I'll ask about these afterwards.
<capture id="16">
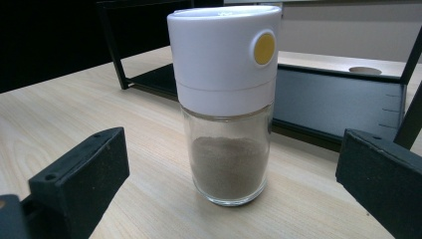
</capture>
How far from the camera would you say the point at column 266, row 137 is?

Somewhere near 144 millimetres.

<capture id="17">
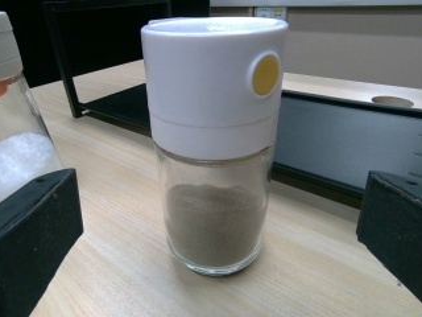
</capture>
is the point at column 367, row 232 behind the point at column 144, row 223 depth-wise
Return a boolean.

false

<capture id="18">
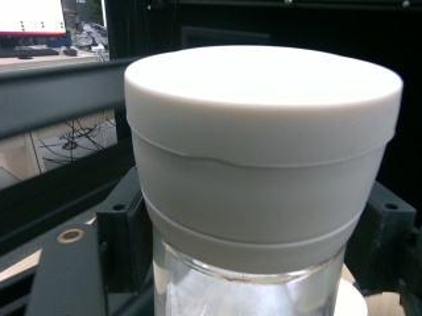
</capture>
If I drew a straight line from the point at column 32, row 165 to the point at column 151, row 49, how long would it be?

Roughly 895 millimetres.

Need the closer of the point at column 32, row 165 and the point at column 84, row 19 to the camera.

The closer one is the point at column 32, row 165.

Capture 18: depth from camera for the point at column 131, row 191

That's 82 millimetres.

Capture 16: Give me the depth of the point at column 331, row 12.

The camera is 1380 millimetres from the point at column 331, row 12.

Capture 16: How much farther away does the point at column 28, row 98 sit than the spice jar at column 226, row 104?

298 millimetres more distance.

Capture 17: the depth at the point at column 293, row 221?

210 millimetres from the camera.

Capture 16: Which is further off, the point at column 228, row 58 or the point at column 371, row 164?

Probably the point at column 228, row 58.

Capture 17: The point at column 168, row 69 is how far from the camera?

Approximately 109 millimetres.

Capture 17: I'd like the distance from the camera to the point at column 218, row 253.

158 millimetres from the camera.

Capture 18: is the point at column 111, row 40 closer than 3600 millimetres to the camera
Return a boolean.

true

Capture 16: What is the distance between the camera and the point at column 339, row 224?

145 millimetres.

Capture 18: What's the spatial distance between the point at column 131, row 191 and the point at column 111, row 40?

Close to 1572 millimetres.

